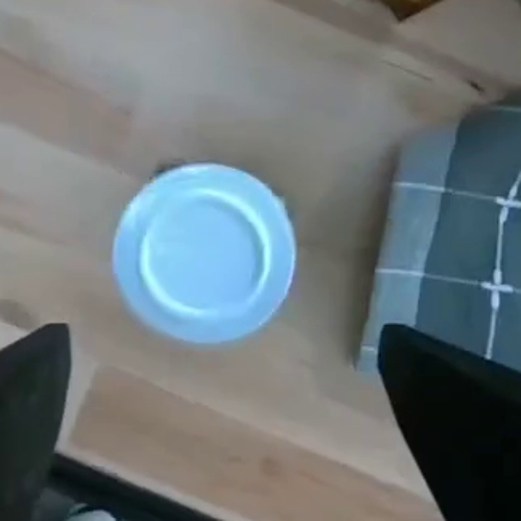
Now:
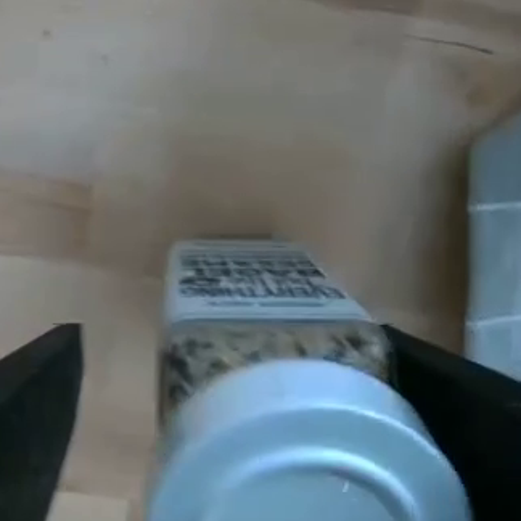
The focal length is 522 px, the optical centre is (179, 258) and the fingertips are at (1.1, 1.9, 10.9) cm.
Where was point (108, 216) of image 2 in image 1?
[141, 137]
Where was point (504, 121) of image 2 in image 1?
[430, 128]
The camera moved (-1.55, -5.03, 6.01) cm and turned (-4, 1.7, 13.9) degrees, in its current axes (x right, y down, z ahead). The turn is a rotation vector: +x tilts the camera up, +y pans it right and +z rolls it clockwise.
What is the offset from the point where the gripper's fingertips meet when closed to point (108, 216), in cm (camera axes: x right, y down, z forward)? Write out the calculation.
In image 1: (141, 137)
Lens distortion: small
With the camera's turn undone = (141, 137) rotated by (4, -1.7, -13.9) degrees = (92, 113)
Parallax in y = 113 − 216 = -103 px
Pixels from centre = 113 − 258 = -145 px
Depth = (focal length × move down − pixels from centre × move ahead) ÷ parallax = (522 × (-5.03) − (-145) × 6.01) ÷ (-103) = (-2625.66 − (-871.45)) ÷ (-103) = -1754.21 ÷ (-103) = 17.0 cm
Right of the camera = (x − centre x) × depth ÷ focal length = (108 − 179) × 17.0 ÷ 522 = -2.3 cm
Down from the camera = (y − centre y) × depth ÷ focal length = (216 − 258) × 17.0 ÷ 522 = -1.4 cm
Offset = (right, down, depth) − fingertips = (-2.3, -1.4, 17.0) − (1.1, 1.9, 10.9) = (-3.4, -3.3, 6.1) cm
Between the fingers? no
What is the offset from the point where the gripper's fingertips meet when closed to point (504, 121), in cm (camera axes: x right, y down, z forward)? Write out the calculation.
In image 1: (430, 128)
Lens distortion: small
With the camera's turn undone = (430, 128) rotated by (4, -1.7, -13.9) degrees = (374, 35)
Parallax in x = 374 − 504 = -130 px
Pixels from centre = 374 − 179 = 195 px
Depth = (focal length × move right − pixels from centre × move ahead) ÷ parallax = (522 × (-1.55) − 195 × 6.01) ÷ (-130) = (-809.1 − 1171.95) ÷ (-130) = -1981.05 ÷ (-130) = 15.2 cm
Right of the camera = (x − centre x) × depth ÷ focal length = (504 − 179) × 15.2 ÷ 522 = 9.5 cm
Down from the camera = (y − centre y) × depth ÷ focal length = (121 − 258) × 15.2 ÷ 522 = -4.0 cm
Offset = (right, down, depth) − fingertips = (9.5, -4.0, 15.2) − (1.1, 1.9, 10.9) = (8.4, -5.9, 4.3) cm
Between the fingers? no
